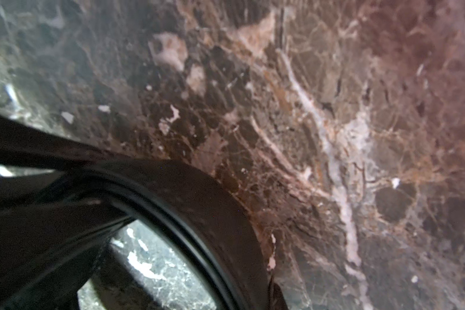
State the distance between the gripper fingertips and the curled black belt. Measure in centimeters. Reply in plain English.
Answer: Around 7.9 cm to the curled black belt.
